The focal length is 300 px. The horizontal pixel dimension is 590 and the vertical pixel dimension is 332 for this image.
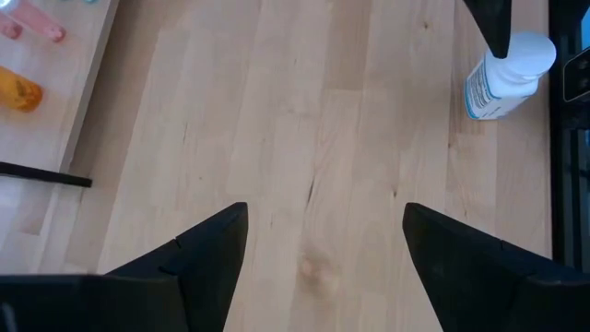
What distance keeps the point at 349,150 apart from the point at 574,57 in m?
0.23

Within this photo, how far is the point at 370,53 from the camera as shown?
1.140ft

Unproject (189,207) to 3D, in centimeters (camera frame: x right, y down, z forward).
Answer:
(-12.6, 4.4, 34.6)

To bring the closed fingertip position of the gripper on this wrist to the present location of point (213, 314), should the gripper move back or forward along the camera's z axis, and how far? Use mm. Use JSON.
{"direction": "back", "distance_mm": 32}

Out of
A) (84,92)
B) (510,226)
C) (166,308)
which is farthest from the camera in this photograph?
(84,92)

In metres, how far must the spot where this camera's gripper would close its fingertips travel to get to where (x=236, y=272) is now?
0.04

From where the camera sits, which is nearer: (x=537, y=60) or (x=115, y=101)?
(x=537, y=60)

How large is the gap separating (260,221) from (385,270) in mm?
139

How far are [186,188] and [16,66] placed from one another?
27.6 cm

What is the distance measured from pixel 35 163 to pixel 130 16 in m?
0.24

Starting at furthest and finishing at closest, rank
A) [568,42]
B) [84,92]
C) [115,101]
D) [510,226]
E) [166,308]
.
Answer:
1. [115,101]
2. [84,92]
3. [568,42]
4. [510,226]
5. [166,308]

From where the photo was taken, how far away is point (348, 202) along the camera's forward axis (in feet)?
1.03

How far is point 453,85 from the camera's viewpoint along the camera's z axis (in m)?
0.32

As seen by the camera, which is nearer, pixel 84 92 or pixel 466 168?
pixel 466 168

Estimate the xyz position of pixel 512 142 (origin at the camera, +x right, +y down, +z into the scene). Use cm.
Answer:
(21.8, -2.7, 30.1)

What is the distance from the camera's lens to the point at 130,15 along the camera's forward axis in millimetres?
422

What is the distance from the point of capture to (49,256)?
363 millimetres

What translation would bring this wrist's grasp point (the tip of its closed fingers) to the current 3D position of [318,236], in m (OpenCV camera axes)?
(0.012, 0.052, 0.204)

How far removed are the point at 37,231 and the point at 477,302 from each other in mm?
482

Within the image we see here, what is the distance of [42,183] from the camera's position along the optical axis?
386mm

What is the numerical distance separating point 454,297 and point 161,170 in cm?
35.4

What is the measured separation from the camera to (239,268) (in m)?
0.10

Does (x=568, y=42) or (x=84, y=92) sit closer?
(x=568, y=42)

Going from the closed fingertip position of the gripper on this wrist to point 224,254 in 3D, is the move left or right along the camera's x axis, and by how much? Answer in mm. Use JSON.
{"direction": "left", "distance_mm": 31}

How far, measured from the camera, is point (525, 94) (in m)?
0.25

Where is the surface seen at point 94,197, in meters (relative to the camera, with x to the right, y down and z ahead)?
(-0.254, 0.036, 0.370)

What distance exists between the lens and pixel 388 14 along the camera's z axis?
1.163 ft
